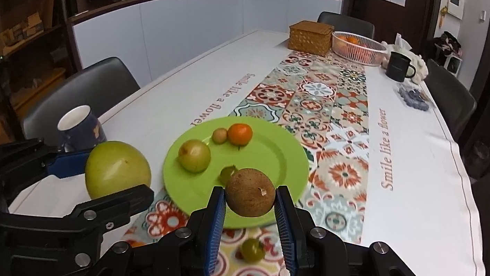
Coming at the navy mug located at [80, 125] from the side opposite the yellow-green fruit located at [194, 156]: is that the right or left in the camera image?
Left
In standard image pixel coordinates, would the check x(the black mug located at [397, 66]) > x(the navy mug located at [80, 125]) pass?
Yes
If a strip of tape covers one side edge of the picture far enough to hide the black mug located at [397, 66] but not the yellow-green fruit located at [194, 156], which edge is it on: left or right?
Right
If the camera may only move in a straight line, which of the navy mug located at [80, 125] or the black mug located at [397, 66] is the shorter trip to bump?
The navy mug
